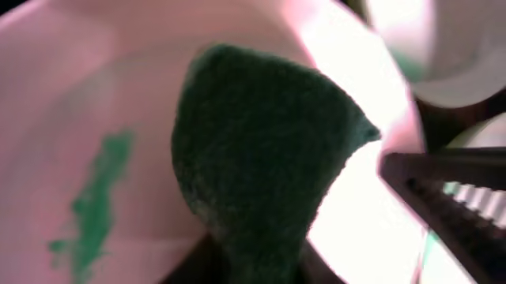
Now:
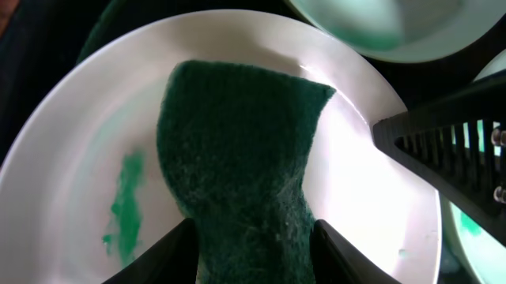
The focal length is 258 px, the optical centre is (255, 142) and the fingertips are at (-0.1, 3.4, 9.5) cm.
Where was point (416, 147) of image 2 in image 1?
[427, 192]
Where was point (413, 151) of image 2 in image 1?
[422, 195]
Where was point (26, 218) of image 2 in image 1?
out of view
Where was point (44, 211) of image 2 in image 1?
out of view
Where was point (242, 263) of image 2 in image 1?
out of view
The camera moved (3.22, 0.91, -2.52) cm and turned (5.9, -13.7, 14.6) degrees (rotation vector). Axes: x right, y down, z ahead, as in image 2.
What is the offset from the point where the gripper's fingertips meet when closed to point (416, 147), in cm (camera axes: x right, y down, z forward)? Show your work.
Match in image 1: (427, 192)
Lens distortion: small
With the camera's turn undone = (427, 192) rotated by (-5.9, 13.7, -14.6) degrees = (554, 169)
Parallax in x = 554 - 416 = 138 px
Pixels from centre = 554 - 255 = 299 px
Depth = (focal length * move right - pixels from centre * move ahead) / parallax = (258 * 3.22 - 299 * (-2.52)) / 138 = (830.76 - (-753.48)) / 138 = 1584.24 / 138 = 11.5 cm
Right of the camera = (x - centre x) * depth / focal length = (416 - 255) * 11.5 / 258 = 7.2 cm
Down from the camera = (y - centre y) * depth / focal length = (147 - 142) * 11.5 / 258 = 0.2 cm
Offset = (right, down, depth) - fingertips = (7.2, 0.2, 11.5) - (-0.1, 3.4, 9.5) = (7.3, -3.2, 2.0) cm
Would the fingertips close on that exact spot? no
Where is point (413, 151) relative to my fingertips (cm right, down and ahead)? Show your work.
Match in image 1: (422, 195)
Lens distortion: small
With the camera's turn undone = (422, 195) rotated by (-5.9, 13.7, -14.6) degrees = (548, 174)
Parallax in x = 548 - 413 = 135 px
Pixels from centre = 548 - 255 = 293 px
Depth = (focal length * move right - pixels from centre * move ahead) / parallax = (258 * 3.22 - 293 * (-2.52)) / 135 = (830.76 - (-738.36)) / 135 = 1569.12 / 135 = 11.6 cm
Right of the camera = (x - centre x) * depth / focal length = (413 - 255) * 11.6 / 258 = 7.1 cm
Down from the camera = (y - centre y) * depth / focal length = (151 - 142) * 11.6 / 258 = 0.4 cm
Offset = (right, down, depth) - fingertips = (7.1, 0.4, 11.6) - (-0.1, 3.4, 9.5) = (7.2, -3.0, 2.1) cm
Would the fingertips close on that exact spot? no
